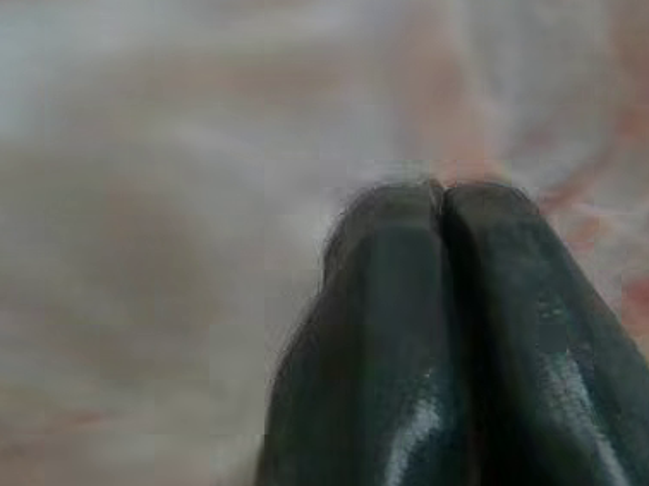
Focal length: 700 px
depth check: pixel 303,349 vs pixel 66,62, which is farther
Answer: That would be pixel 66,62.
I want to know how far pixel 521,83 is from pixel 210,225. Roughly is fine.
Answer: That's roughly 111 millimetres.
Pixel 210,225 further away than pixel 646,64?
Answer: no
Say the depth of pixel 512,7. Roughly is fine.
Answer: Roughly 200 millimetres.
